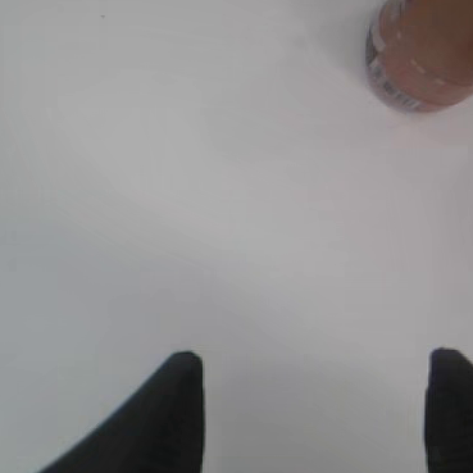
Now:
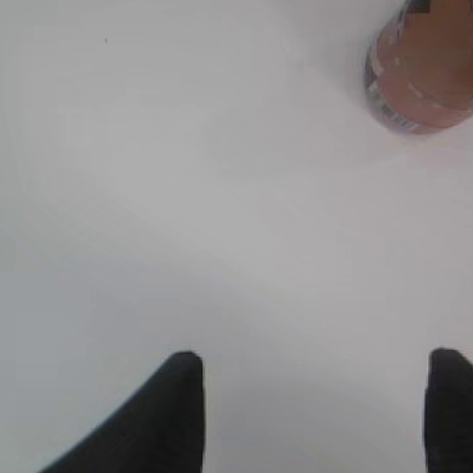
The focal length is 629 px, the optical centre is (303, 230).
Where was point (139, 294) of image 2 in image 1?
[138, 274]
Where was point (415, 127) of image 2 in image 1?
[418, 105]
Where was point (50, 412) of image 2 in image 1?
[50, 391]
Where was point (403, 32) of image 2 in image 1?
[405, 6]
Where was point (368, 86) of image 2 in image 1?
[369, 63]
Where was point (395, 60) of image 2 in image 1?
[397, 35]
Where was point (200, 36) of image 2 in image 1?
[198, 12]
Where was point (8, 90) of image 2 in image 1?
[3, 67]
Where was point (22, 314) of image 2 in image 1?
[21, 294]
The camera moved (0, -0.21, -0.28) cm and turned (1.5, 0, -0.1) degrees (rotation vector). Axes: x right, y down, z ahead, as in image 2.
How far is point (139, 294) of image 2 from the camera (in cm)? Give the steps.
Match in image 1: (138, 274)
Lens distortion: small
With the camera's turn undone = (138, 274) rotated by (-1.5, 0, 0.1) degrees = (138, 290)
Disparity in y = 290 − 294 = -4 px, too small to triangulate
Depth ≈ 28.2 cm
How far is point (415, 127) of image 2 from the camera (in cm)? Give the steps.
Match in image 1: (418, 105)
Lens distortion: small
With the camera's turn undone = (418, 105) rotated by (-1.5, 0, 0.1) degrees = (418, 122)
Disparity in y = 122 − 127 = -5 px, too small to triangulate
Depth ≈ 28.9 cm
